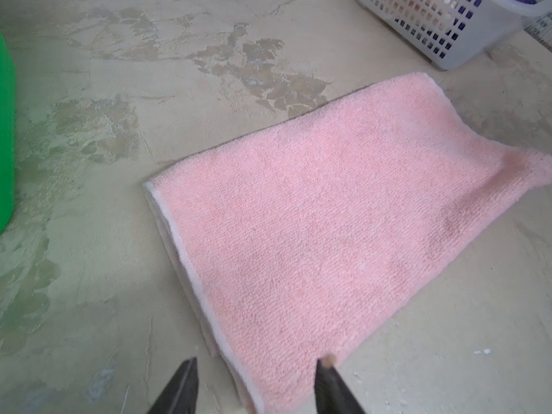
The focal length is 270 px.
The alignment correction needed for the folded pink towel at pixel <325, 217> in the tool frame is 63mm right and 38mm down.
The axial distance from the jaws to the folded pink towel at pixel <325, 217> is 142mm.
